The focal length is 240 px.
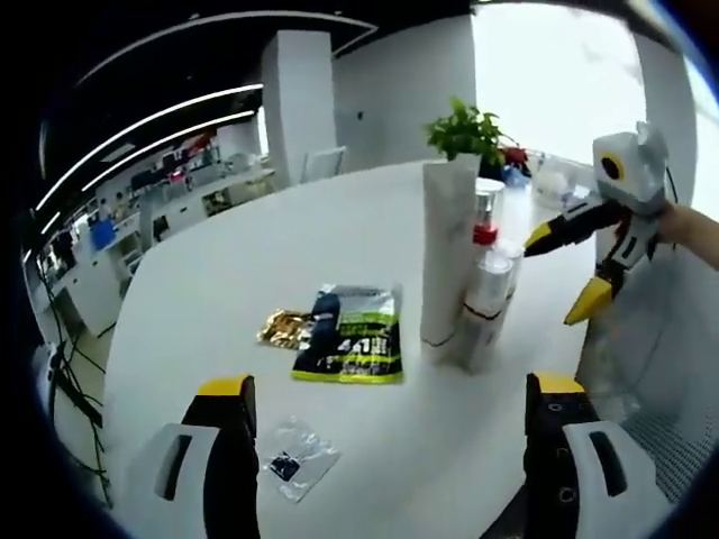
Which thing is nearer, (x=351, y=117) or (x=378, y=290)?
(x=378, y=290)

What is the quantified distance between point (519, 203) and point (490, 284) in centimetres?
70.2

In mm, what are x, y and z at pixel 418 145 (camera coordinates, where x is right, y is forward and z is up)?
(402, 2410, 1495)

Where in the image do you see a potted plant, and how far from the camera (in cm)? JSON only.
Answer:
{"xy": [473, 126], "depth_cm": 81.2}

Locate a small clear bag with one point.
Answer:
[298,462]

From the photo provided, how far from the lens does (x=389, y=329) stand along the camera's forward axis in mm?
273

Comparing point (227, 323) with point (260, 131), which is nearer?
point (227, 323)

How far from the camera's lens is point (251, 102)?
3557 millimetres

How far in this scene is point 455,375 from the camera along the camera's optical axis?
21.6cm

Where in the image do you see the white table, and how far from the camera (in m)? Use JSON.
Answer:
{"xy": [214, 281], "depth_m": 0.385}

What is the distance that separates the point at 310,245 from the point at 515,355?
41.5cm

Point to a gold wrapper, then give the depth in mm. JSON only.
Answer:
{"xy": [283, 329], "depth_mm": 281}

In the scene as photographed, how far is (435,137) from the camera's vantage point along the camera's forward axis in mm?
911

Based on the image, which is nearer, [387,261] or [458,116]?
[387,261]

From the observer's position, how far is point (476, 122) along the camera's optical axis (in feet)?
2.647

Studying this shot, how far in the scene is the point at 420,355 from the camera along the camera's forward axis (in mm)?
241

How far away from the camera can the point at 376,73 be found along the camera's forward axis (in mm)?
2164

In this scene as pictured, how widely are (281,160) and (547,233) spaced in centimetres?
280.0

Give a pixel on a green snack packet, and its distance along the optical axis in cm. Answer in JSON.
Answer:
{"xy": [348, 335], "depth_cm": 26.8}

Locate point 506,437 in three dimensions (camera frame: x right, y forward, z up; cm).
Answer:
(10.7, 15.2, -14.0)

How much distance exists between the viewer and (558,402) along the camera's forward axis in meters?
0.062

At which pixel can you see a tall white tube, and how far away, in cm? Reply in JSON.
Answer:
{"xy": [446, 246], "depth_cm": 15.4}

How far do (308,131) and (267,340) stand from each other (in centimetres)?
274.1
